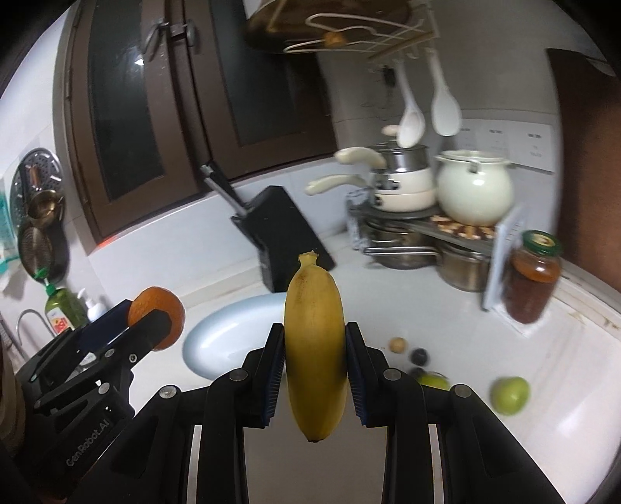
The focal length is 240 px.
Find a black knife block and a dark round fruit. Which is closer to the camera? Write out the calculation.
Black knife block: pixel (274, 225), depth ≈ 47.9 cm
Dark round fruit: pixel (419, 358), depth ≈ 29.3 cm
Depths: 29.3 < 47.9
Answer: dark round fruit
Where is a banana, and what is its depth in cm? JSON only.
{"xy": [313, 308], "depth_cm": 11.1}
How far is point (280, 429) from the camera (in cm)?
25.8
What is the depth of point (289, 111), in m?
0.559
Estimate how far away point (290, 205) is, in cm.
47.9
